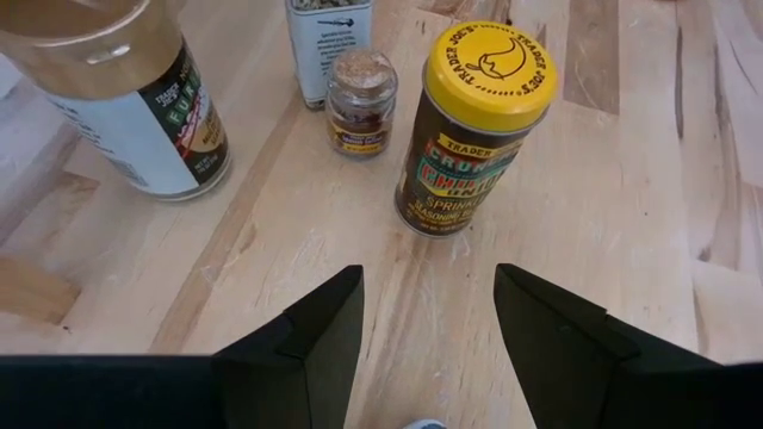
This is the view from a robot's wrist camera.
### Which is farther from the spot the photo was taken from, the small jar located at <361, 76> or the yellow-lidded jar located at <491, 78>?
the small jar

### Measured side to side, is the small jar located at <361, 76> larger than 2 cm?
yes

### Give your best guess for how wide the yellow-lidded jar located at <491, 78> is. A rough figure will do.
about 4 cm

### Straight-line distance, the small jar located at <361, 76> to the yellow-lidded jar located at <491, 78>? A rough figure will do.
about 8 cm

